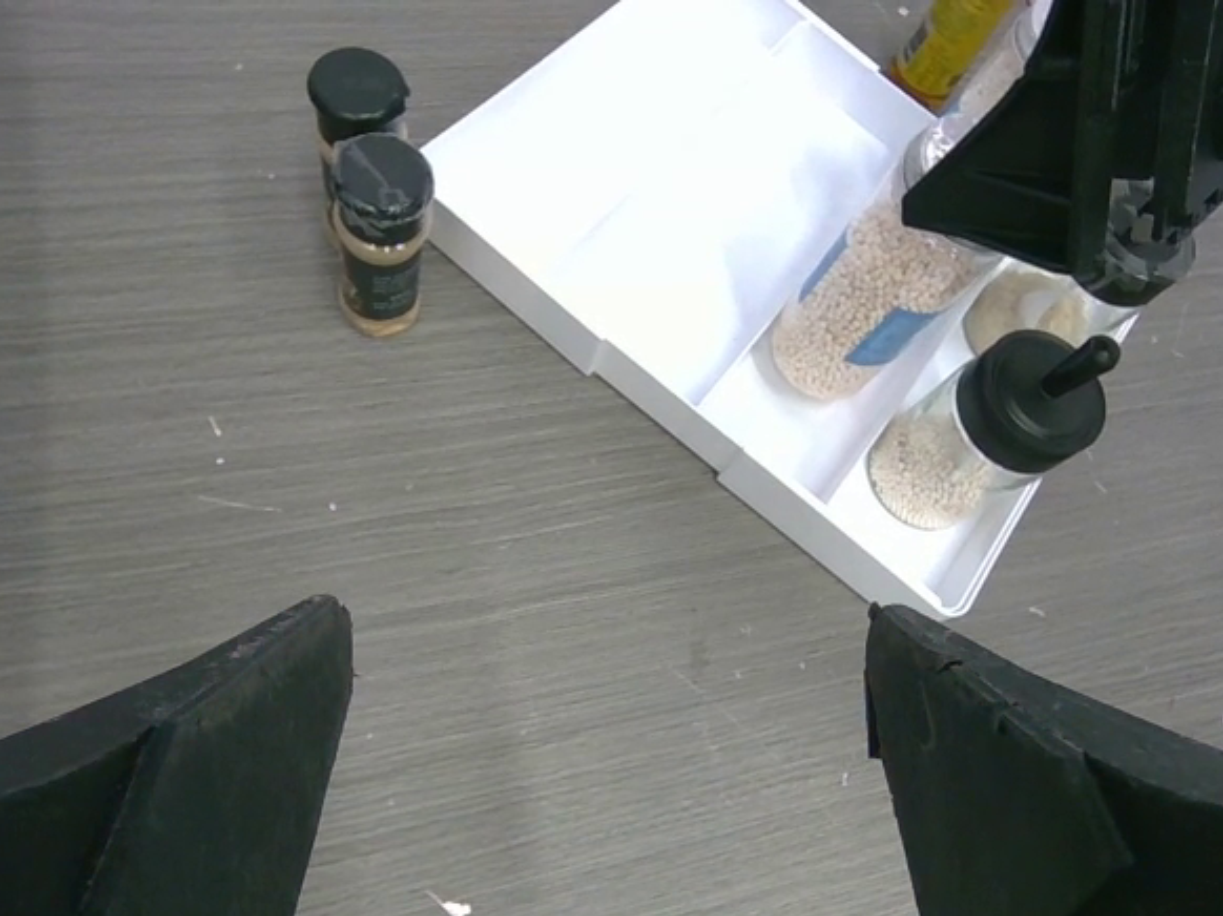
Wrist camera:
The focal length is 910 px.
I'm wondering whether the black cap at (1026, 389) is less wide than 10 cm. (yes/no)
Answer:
yes
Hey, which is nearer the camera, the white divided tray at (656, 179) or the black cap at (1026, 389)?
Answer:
the black cap
